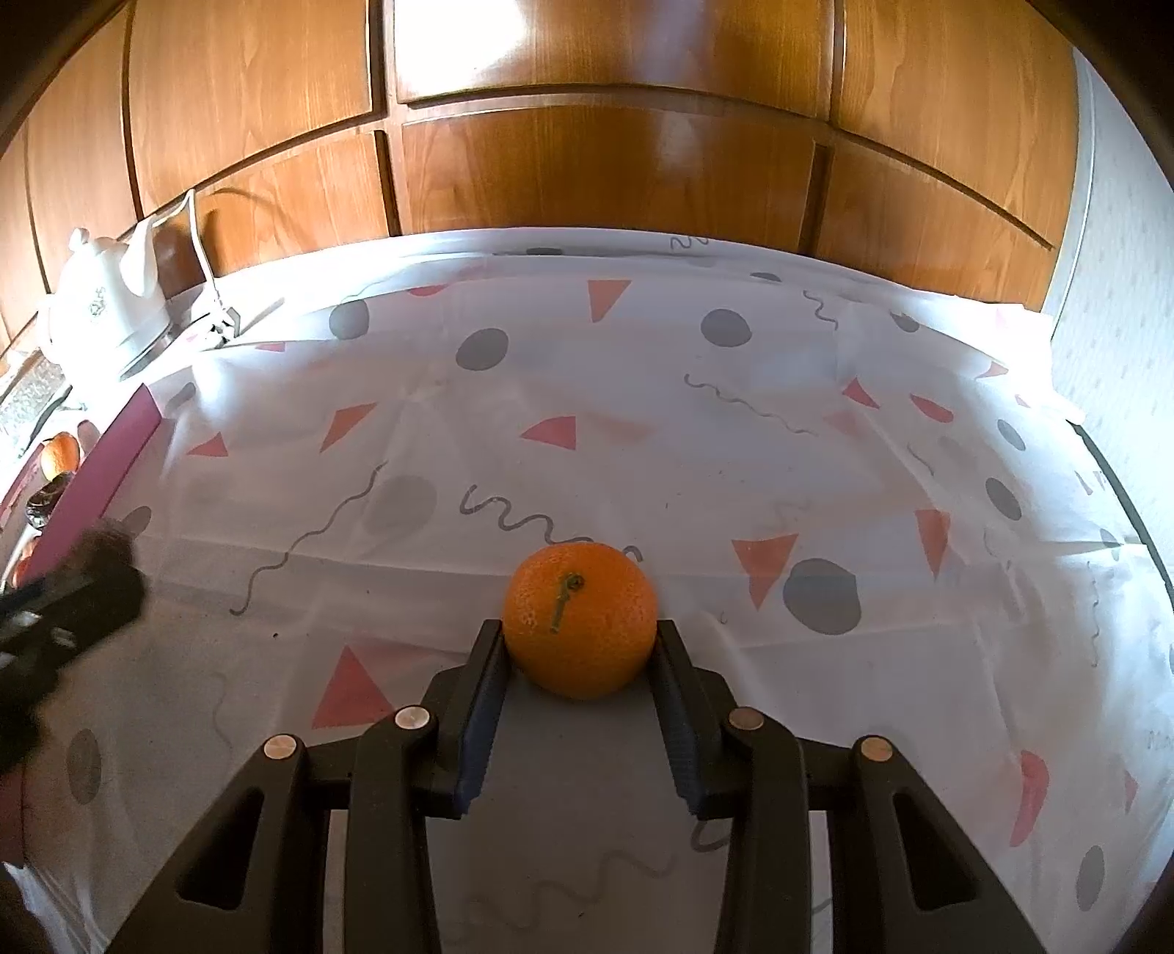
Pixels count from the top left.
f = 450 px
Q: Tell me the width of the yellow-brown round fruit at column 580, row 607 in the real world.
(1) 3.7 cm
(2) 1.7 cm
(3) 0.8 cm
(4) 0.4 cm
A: 1
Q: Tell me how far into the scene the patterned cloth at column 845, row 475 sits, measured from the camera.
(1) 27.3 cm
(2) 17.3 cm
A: 2
